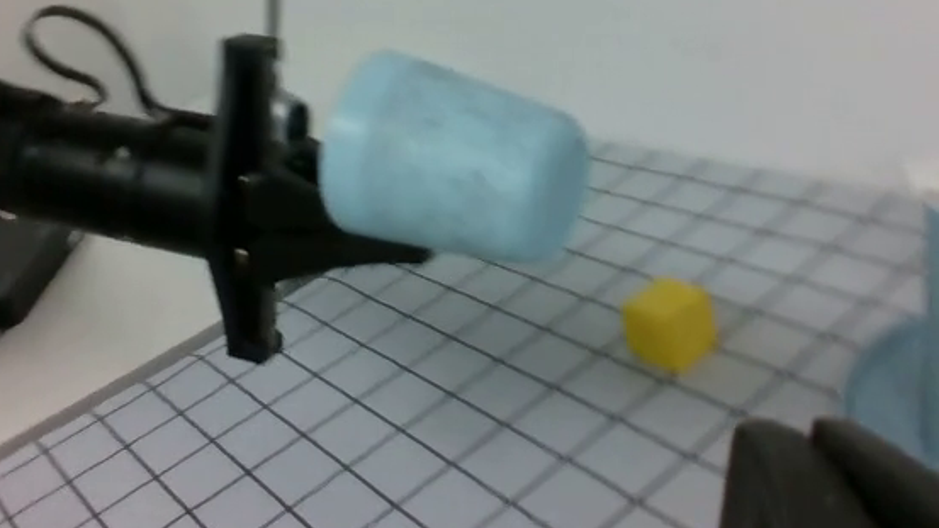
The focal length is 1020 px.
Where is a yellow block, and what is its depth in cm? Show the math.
Pixel: (669, 320)
Edges: (634, 352), (706, 294)
Apparent size = √((706 − 634)² + (352 − 294)²) = 92 px
Real size ≈ 5.0 cm
Distance from the camera = focal length × real size / apparent size = 1020 × 5.0 / 92 = 55.4 cm
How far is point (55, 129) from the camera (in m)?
0.432
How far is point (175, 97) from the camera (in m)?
1.282
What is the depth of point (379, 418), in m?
0.568
